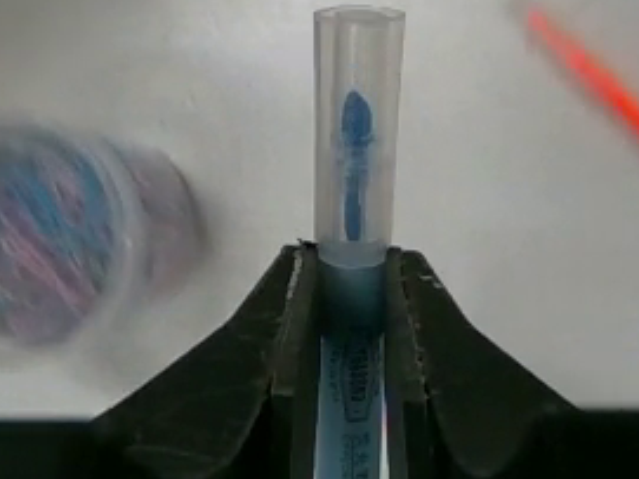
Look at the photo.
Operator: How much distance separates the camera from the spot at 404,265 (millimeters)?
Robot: It's about 133 mm away.
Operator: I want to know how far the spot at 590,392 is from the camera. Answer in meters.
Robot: Roughly 0.241 m from the viewpoint.
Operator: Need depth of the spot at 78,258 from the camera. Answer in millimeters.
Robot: The depth is 225 mm.
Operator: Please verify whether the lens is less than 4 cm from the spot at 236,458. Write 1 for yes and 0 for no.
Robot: 0
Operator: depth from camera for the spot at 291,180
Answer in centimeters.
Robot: The spot at 291,180 sits about 25.5 cm away.
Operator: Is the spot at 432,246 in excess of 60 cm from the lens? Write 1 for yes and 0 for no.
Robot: 0
